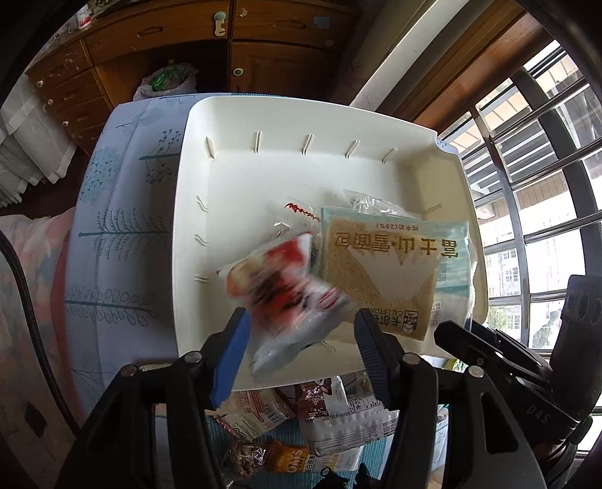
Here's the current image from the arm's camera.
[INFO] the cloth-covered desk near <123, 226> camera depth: 20.7 centimeters
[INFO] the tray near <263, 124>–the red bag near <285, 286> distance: 16.7 centimeters
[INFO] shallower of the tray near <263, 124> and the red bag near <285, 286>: The red bag
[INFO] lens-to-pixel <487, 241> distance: 136.5 centimeters
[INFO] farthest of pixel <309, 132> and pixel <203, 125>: Pixel <309, 132>
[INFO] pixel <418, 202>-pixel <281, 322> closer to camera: Pixel <281, 322>
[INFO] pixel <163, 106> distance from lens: 23.9 centimeters
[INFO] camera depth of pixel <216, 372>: 6.8 centimeters
